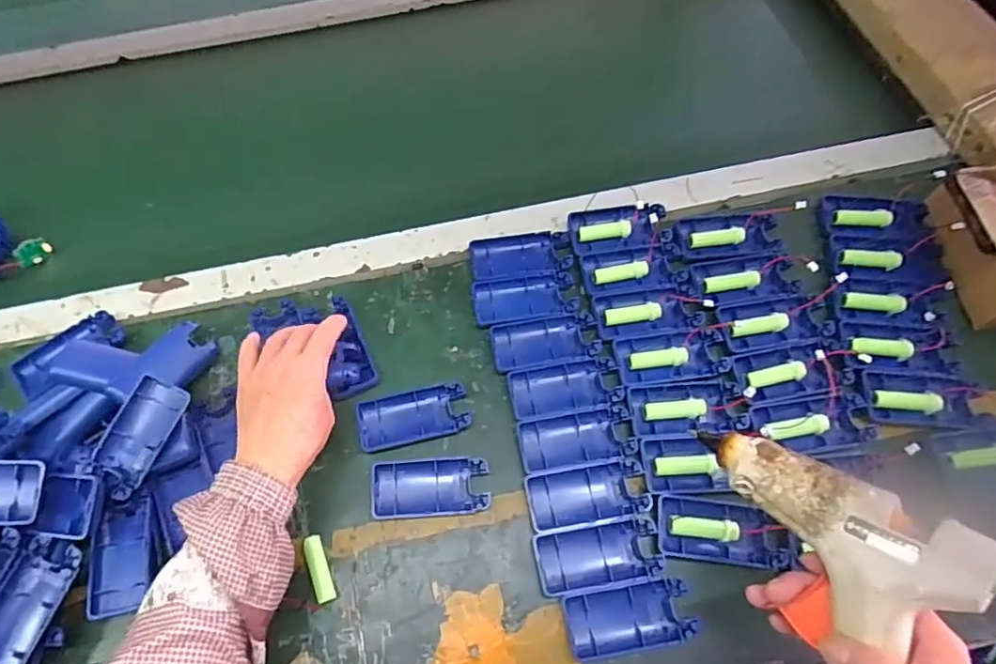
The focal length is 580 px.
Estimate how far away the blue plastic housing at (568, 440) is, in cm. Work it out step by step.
Edge pixels: (518, 449), (629, 428)
Actual span ≈ 9.4 cm
Span in pixels = √((629 - 518)² + (449 - 428)²) = 113 px
Distance from the camera = focal length · actual span / span in pixels = 580 · 9.4 / 113 = 48.2 cm
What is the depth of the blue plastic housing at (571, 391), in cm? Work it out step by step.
Edge pixels: (509, 398), (617, 380)
Actual span ≈ 9.5 cm
Span in pixels = √((617 - 509)² + (398 - 380)²) = 109 px
Distance from the camera = focal length · actual span / span in pixels = 580 · 9.5 / 109 = 50.6 cm
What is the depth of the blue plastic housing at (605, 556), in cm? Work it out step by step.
Edge pixels: (536, 567), (656, 543)
Actual span ≈ 9.4 cm
Span in pixels = √((656 - 536)² + (567 - 543)²) = 122 px
Distance from the camera = focal length · actual span / span in pixels = 580 · 9.4 / 122 = 44.7 cm
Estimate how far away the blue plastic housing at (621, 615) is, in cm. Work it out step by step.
Edge pixels: (570, 645), (697, 620)
Actual span ≈ 9.5 cm
Span in pixels = √((697 - 570)² + (645 - 620)²) = 129 px
Distance from the camera = focal length · actual span / span in pixels = 580 · 9.5 / 129 = 42.7 cm
